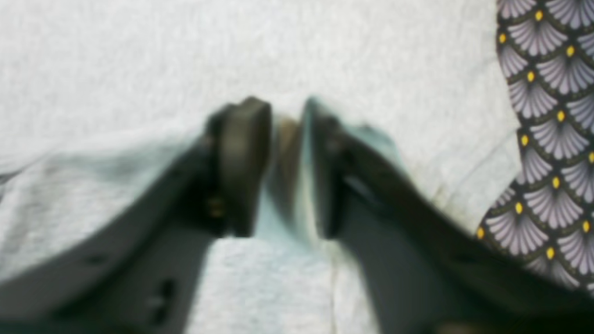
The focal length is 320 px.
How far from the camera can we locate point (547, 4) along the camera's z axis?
0.202m

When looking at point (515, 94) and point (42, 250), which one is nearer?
point (42, 250)

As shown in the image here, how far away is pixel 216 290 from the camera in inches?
6.67

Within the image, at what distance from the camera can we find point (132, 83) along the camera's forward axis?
177 mm

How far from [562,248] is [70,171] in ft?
0.881

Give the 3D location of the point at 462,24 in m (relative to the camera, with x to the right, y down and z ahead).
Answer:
(0.101, -0.087, 0.195)

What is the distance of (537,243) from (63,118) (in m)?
0.278

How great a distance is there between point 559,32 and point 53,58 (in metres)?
0.307

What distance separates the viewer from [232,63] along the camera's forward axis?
0.182 metres

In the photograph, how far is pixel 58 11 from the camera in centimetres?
17.4

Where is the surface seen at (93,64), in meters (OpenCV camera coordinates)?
(-0.117, -0.059, 0.175)

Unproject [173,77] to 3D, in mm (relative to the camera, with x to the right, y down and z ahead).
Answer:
(-72, -52, 179)

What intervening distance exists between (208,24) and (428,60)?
13.2 centimetres

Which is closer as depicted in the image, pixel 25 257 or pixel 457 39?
pixel 25 257

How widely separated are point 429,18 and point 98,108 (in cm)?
20.3

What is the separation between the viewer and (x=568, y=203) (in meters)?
0.191

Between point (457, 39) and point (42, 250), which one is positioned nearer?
point (42, 250)

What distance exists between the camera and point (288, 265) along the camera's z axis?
170mm

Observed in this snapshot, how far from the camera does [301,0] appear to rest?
187mm

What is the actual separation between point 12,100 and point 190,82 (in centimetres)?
10.1

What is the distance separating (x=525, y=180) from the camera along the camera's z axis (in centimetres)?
19.2
